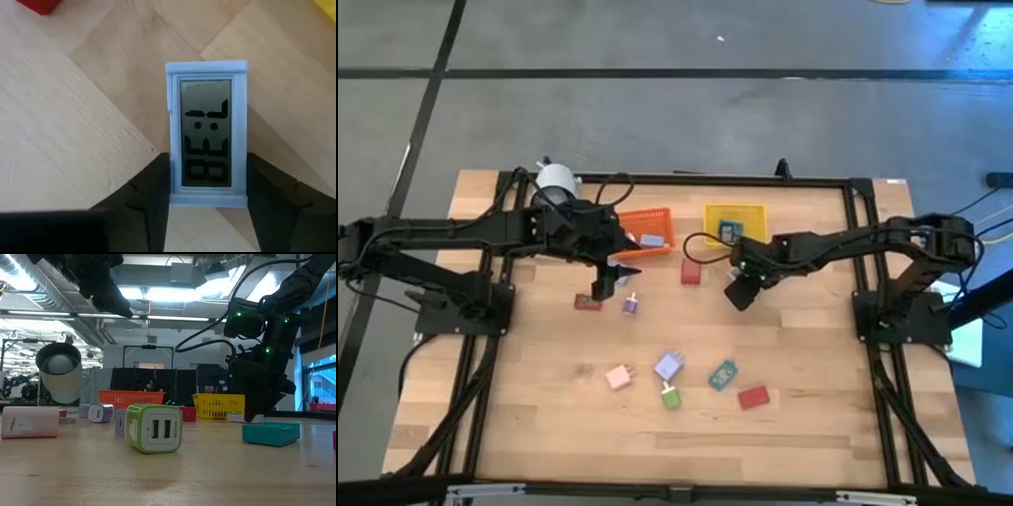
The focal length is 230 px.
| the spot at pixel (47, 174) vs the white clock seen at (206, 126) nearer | The white clock seen at (206, 126) |
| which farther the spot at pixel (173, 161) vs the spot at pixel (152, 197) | The spot at pixel (173, 161) |
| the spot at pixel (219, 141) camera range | 3 inches |
